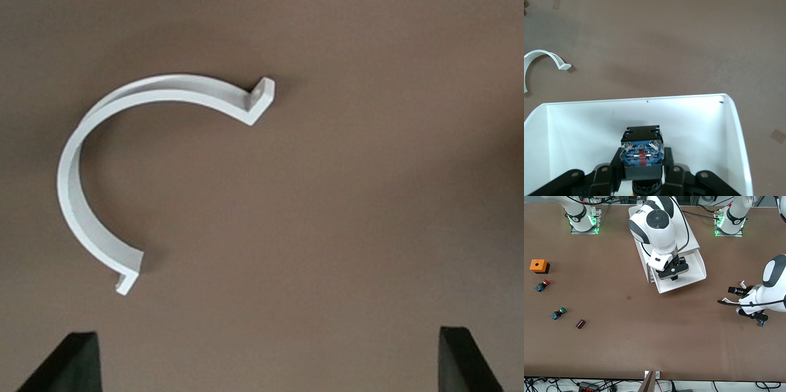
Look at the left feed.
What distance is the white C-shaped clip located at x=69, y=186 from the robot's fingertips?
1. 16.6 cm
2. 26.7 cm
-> 2. 26.7 cm
